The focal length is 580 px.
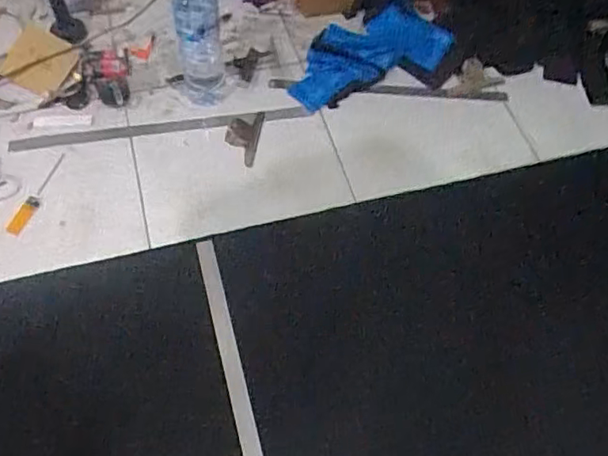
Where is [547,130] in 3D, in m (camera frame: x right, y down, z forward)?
(0.526, -0.211, 1.262)

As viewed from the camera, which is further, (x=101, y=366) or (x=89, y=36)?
(x=89, y=36)

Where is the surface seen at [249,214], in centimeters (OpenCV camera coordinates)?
(-10.4, -2.5, 110.5)

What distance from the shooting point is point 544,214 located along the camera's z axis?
1.15 metres

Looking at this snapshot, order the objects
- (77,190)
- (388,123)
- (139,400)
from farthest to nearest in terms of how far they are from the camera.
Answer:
(388,123) → (77,190) → (139,400)

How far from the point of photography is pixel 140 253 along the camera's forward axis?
1038 millimetres

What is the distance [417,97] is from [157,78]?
0.56 m

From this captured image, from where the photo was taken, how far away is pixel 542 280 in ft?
3.75

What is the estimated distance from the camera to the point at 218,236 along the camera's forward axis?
1.06 meters

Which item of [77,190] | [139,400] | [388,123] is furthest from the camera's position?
[388,123]

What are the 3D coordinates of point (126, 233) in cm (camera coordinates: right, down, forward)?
(-32.9, 1.1, 106.2)

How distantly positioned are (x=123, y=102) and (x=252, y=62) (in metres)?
0.28

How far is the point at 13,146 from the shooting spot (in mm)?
1145

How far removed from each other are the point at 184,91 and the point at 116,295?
17.55 inches

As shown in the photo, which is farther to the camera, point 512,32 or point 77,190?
point 512,32

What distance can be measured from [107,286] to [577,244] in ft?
3.00

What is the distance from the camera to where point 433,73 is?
123.5cm

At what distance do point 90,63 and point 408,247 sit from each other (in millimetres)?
699

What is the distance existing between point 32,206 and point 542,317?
3.287ft

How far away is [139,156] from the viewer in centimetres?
116.1

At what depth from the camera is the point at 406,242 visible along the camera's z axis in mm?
1066

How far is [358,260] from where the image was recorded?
107.1 centimetres

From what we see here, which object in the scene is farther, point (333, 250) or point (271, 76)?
point (271, 76)
